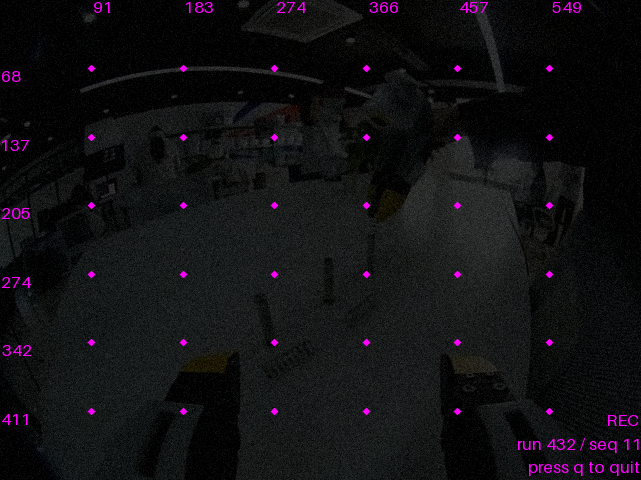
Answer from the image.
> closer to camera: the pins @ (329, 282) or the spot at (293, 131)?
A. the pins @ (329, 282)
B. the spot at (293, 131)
A
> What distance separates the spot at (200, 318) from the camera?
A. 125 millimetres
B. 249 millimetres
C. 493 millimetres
B
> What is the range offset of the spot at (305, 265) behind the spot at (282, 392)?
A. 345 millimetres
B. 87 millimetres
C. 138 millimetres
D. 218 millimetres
D
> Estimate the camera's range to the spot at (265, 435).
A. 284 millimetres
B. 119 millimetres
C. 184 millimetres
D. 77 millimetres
B
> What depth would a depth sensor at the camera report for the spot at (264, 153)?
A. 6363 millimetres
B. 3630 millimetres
B
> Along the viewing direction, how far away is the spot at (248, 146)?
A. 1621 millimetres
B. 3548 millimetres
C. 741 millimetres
B
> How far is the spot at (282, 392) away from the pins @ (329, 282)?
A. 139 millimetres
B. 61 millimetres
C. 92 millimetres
A
